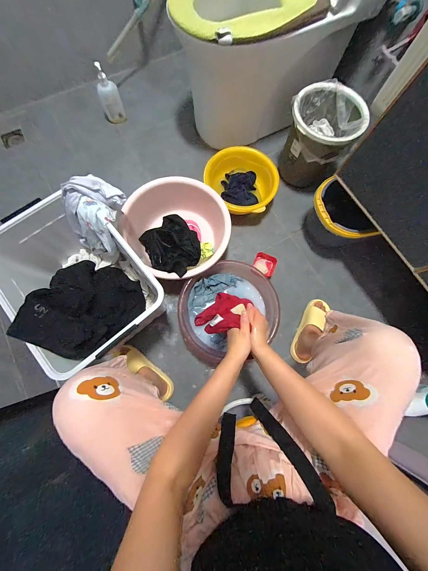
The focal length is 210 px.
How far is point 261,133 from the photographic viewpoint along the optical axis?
1.019m

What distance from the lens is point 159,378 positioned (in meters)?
0.705

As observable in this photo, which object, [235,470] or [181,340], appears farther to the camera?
[181,340]

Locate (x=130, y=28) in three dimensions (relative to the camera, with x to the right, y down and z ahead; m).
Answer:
(-0.370, -1.131, 0.913)

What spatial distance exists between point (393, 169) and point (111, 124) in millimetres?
1176

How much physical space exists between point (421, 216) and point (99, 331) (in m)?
0.966

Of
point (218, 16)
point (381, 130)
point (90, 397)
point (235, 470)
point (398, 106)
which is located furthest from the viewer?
point (218, 16)

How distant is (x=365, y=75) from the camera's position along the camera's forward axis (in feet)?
2.599

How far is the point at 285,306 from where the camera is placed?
0.806 metres

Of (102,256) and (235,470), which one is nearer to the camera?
(235,470)

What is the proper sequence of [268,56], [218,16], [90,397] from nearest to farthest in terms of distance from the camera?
[90,397] < [218,16] < [268,56]

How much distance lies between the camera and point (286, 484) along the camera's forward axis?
357 millimetres

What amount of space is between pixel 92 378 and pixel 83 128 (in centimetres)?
122.1

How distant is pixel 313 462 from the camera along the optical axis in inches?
15.09

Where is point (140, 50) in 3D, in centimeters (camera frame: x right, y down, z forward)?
(-35.2, -112.8, 99.6)

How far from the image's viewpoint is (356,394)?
351 mm

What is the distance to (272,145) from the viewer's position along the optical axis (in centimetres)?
107.1

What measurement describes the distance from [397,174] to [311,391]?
1.995 ft

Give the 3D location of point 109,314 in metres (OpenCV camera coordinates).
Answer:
(-0.355, 0.098, 0.707)

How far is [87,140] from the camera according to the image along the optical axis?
98.8 cm

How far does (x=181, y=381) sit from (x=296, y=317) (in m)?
0.484

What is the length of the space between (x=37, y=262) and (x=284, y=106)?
3.834ft

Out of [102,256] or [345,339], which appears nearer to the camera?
[345,339]
